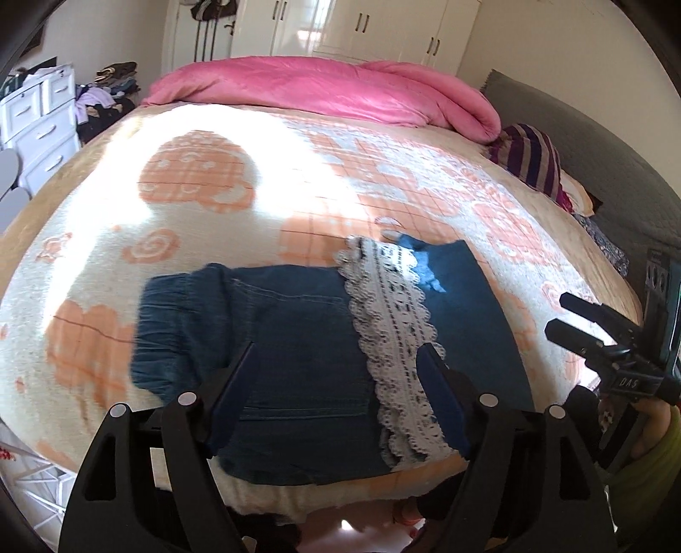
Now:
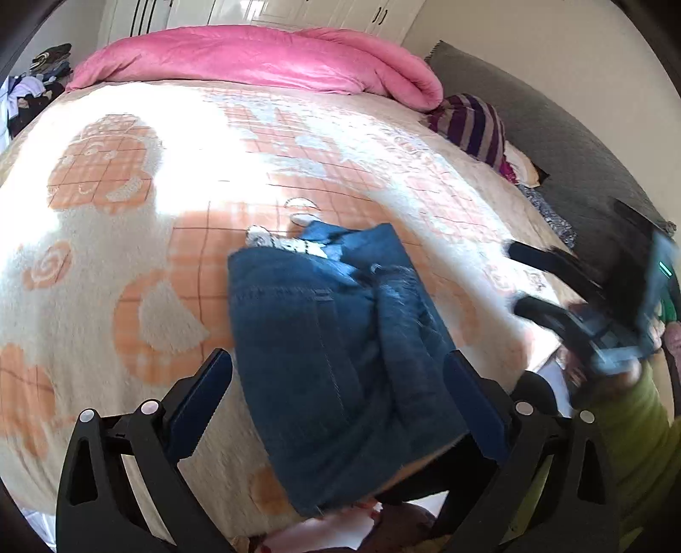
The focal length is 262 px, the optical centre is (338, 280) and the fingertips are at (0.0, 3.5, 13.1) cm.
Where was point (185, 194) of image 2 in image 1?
[287, 204]
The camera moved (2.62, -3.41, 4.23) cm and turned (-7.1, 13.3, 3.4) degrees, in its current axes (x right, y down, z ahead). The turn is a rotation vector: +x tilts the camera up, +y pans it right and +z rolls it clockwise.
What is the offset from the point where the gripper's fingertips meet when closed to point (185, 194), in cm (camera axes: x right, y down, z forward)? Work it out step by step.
In image 1: (287, 204)
Lens distortion: too large to triangulate
Depth ≈ 24.2 cm
Right of the camera ≈ -16.9 cm
Down from the camera ≈ -9.6 cm
Offset = (right, down, depth) - fingertips = (-16.9, -9.6, 24.2) - (0.0, 3.5, 13.1) = (-16.9, -13.1, 11.1) cm
Between the fingers? no
